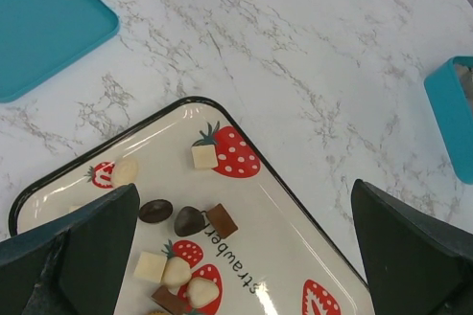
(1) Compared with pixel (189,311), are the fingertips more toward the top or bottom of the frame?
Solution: top
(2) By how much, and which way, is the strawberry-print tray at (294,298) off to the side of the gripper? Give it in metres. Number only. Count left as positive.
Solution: -0.053
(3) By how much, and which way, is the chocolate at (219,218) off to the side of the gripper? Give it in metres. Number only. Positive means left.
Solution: 0.029
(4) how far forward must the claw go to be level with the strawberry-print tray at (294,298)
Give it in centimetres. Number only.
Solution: 5.4
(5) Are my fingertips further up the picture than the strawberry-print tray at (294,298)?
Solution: yes
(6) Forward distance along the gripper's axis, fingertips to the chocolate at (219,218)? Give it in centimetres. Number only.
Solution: 12.2
